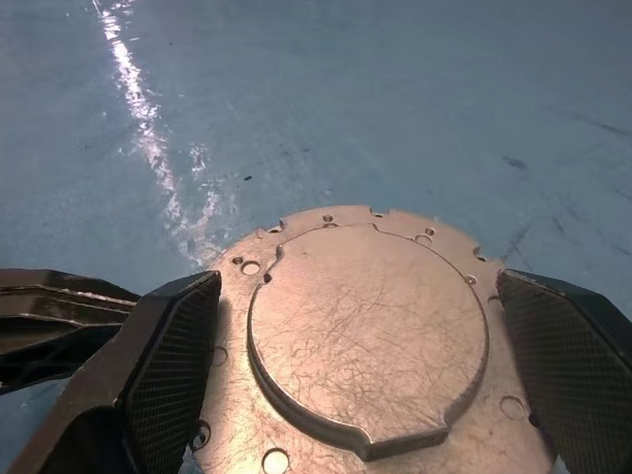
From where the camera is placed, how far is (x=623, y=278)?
0.165 m

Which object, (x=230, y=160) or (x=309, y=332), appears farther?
(x=230, y=160)

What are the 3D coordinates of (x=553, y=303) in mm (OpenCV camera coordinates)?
(46, 13, 79)

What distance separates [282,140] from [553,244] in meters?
0.145

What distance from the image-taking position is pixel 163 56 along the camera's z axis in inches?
11.72

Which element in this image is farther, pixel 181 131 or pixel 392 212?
pixel 181 131

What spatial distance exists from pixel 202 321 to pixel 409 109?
8.26 inches

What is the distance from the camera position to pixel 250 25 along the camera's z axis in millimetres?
332

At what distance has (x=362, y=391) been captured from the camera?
8.0cm

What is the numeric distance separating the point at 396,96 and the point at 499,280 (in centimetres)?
19.3

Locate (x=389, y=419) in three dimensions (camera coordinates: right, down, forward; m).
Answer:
(0.014, 0.034, 0.076)

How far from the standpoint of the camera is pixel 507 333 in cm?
9.6

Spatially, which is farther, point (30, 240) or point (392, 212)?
point (30, 240)

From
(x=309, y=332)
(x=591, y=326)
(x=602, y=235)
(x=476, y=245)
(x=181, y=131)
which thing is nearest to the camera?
(x=591, y=326)

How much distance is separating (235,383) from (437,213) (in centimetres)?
13.8

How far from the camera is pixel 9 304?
0.095 metres

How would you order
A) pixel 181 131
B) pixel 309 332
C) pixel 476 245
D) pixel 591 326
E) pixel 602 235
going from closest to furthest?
pixel 591 326, pixel 309 332, pixel 476 245, pixel 602 235, pixel 181 131

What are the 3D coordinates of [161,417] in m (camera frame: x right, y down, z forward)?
(-0.026, 0.030, 0.067)

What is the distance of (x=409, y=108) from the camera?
254 mm

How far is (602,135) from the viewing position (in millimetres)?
230

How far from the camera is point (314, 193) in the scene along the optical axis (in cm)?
20.2

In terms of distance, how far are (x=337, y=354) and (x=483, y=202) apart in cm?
14.3

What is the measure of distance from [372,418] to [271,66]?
26.4 cm
